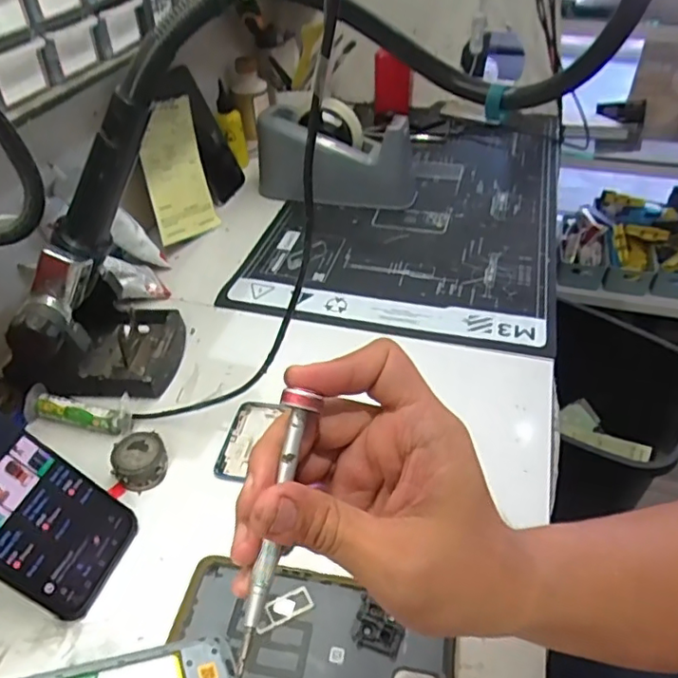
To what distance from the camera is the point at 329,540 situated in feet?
0.737

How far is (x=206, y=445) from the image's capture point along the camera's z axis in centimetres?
46.9

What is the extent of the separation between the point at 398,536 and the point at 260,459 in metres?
0.062

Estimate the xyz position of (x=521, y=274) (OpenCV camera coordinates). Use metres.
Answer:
(0.198, -0.069, 0.633)

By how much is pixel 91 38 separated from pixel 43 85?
0.067 m

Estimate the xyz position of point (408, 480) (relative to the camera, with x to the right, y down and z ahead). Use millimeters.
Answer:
(28, 58, 238)

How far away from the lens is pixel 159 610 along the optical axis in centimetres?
37.0

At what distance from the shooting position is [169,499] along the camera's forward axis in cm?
43.2

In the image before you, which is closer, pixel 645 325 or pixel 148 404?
pixel 148 404

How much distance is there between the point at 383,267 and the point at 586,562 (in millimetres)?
424

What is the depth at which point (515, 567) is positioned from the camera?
0.811 feet

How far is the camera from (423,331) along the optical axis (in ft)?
1.848

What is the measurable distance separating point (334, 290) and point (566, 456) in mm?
422

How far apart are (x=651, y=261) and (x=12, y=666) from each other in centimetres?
146.8

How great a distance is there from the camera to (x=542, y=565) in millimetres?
260

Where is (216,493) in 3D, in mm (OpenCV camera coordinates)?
(-91, 114, 433)

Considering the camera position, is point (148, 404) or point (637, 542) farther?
point (148, 404)

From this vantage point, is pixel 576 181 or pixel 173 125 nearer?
pixel 173 125

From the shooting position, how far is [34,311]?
0.453 m

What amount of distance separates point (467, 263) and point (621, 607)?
425 millimetres

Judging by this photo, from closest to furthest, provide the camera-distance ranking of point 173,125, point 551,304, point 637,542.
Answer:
point 637,542 < point 551,304 < point 173,125

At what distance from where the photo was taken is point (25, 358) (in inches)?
18.75

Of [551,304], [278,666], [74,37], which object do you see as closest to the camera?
[278,666]
